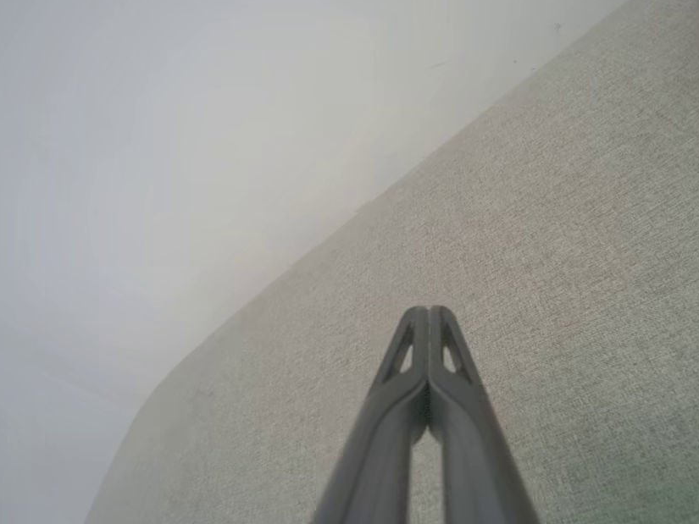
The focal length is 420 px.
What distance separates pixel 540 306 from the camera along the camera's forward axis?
0.185 meters

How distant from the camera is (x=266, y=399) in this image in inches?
13.28

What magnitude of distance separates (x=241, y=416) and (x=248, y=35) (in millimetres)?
441

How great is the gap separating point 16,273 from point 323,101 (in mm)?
663

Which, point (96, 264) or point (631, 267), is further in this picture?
point (96, 264)

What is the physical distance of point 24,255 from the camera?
0.816 metres

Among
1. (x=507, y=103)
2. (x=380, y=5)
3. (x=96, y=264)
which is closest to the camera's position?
(x=507, y=103)

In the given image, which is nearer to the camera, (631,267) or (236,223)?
(631,267)

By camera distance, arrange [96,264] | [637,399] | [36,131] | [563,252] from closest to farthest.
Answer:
1. [637,399]
2. [563,252]
3. [36,131]
4. [96,264]

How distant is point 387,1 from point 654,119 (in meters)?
0.402

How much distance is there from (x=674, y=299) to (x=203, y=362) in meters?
0.508

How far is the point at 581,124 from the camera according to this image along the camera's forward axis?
0.771 ft

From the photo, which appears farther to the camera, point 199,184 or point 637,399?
point 199,184

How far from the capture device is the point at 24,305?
2.993 feet

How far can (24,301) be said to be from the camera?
35.63 inches

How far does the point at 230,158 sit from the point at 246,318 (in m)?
0.265

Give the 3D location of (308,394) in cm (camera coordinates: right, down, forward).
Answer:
(-2.6, 8.9, 29.5)

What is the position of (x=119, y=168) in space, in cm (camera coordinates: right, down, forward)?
(-33.7, -13.9, 67.8)

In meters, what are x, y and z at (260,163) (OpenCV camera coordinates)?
(-0.130, -0.147, 0.652)

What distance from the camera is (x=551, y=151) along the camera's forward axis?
241 mm

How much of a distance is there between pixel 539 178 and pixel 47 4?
1.937 feet

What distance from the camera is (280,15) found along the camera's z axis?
0.515 m

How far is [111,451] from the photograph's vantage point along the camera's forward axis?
104.9 cm
